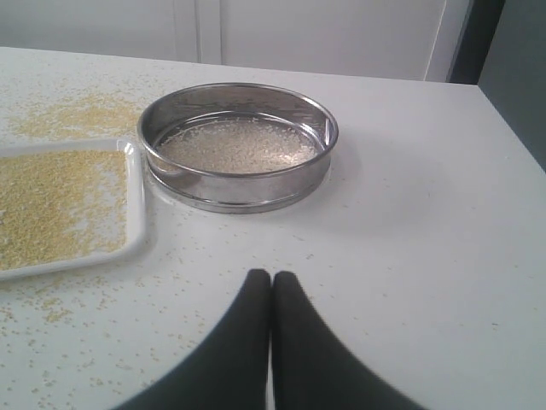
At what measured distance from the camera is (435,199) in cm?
43.3

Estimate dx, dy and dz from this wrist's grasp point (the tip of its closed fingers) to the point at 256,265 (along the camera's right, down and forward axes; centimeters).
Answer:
(-1.2, 3.3, 22.9)

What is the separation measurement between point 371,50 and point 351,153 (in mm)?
608

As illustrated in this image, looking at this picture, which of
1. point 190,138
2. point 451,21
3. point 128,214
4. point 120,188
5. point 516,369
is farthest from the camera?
point 451,21

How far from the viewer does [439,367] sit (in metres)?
0.283

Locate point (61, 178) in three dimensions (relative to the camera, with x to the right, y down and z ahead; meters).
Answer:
(-0.208, -0.008, 0.421)

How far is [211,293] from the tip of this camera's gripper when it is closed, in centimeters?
21.5

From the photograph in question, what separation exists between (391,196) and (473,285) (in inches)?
4.81

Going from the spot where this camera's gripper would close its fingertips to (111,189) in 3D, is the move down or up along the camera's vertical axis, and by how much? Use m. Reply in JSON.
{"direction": "up", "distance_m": 0.030}

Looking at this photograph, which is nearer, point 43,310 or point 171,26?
point 43,310

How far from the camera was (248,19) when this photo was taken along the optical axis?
0.987m

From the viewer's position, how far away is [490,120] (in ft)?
1.907

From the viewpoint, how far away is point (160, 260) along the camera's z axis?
34.8 cm

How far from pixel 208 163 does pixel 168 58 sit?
2.228 ft

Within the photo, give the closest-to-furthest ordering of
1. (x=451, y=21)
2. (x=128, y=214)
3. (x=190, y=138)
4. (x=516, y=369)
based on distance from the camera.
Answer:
(x=516, y=369), (x=128, y=214), (x=190, y=138), (x=451, y=21)

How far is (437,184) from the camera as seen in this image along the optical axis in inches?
17.87

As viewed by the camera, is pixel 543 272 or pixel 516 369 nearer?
pixel 516 369

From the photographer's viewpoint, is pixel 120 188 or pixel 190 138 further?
pixel 190 138

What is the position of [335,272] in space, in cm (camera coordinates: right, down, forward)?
(5.3, 7.0, 34.7)

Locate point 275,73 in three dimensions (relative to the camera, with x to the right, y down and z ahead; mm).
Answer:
(6, -187, 690)

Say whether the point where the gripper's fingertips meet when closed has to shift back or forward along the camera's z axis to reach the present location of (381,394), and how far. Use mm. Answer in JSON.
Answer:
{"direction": "back", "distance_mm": 57}

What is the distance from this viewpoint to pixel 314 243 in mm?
372

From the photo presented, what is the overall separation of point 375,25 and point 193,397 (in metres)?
1.036

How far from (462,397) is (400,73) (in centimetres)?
90.3

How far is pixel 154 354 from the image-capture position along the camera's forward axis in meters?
0.282

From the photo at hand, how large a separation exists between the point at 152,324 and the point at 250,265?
3.50 inches

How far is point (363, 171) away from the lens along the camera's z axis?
0.469m
